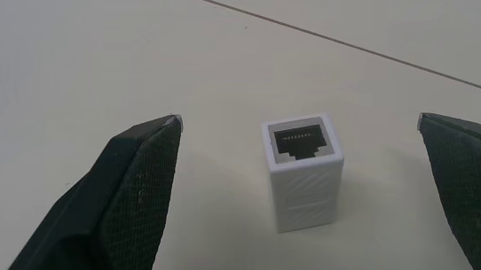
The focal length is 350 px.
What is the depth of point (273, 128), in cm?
10.3
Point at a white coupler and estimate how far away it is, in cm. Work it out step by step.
Position in the image: (302, 170)
Opposite edges: (270, 178), (342, 167)
Apparent size = sqrt((342 - 270)^2 + (178 - 167)^2) = 73 px
Real size: about 2.0 cm
Distance = focal length * real size / apparent size = 350 * 2.0 / 73 = 9.6 cm
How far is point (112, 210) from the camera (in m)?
0.060
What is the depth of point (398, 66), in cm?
17.5
